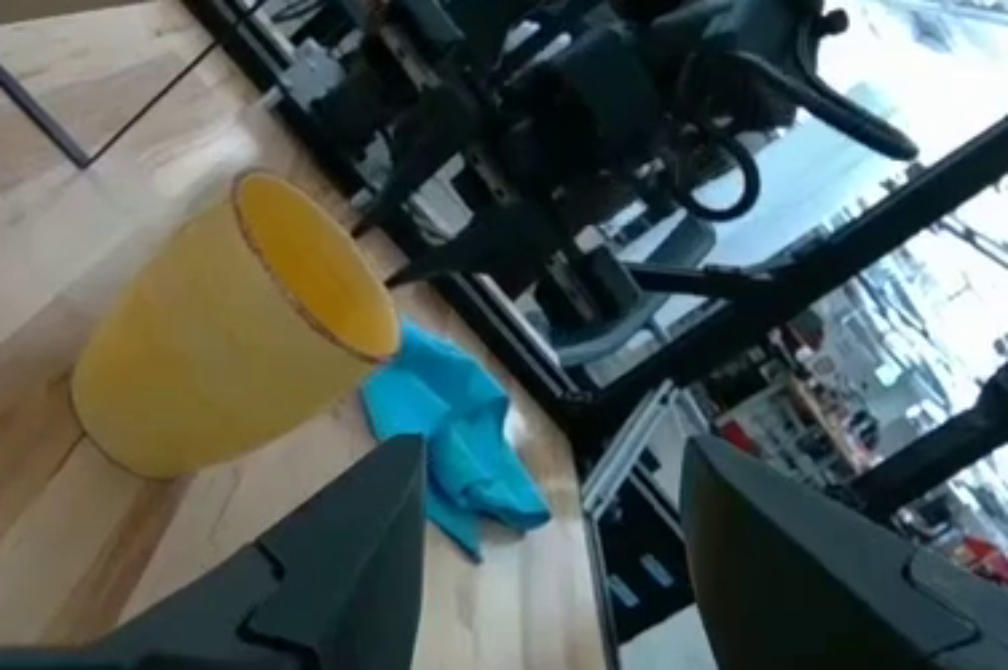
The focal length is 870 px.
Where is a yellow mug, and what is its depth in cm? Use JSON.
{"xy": [247, 333], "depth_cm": 29.2}
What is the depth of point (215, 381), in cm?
30.2
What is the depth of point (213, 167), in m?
0.560
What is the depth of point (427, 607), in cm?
44.4
